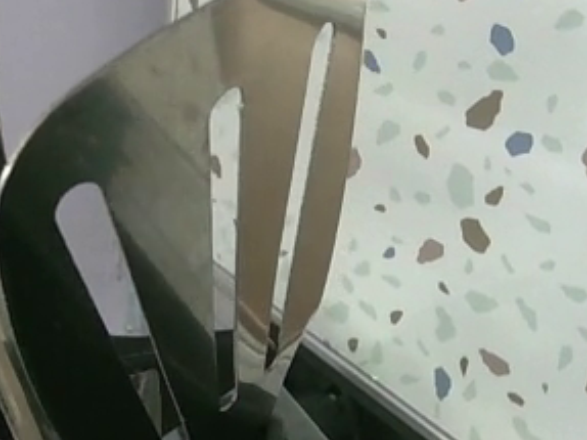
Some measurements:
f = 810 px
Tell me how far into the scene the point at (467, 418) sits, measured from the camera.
19.0 inches.

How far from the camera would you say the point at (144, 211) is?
3.5 inches.

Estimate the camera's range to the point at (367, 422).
21.0 inches.

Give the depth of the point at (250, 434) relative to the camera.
4.5 inches.

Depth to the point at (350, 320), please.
21.3 inches.

